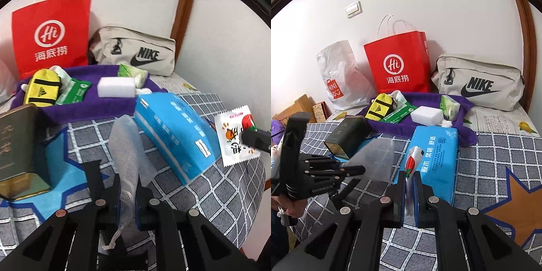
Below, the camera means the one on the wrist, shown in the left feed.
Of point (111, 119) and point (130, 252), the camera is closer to point (130, 252).
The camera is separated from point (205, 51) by 47.5 cm.
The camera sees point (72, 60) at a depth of 30.1 cm.
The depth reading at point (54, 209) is 11.3 cm.
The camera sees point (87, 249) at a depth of 3.7 cm.
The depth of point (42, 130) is 16.6 cm.
